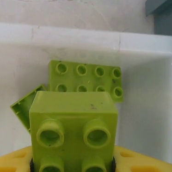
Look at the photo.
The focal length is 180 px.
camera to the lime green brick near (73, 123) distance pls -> Roughly 6.7 cm
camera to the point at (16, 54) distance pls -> Roughly 11.0 cm
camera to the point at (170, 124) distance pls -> Roughly 10.0 cm
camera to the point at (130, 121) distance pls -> Roughly 15.2 cm
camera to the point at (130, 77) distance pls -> Roughly 15.3 cm
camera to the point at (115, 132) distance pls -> Roughly 7.0 cm
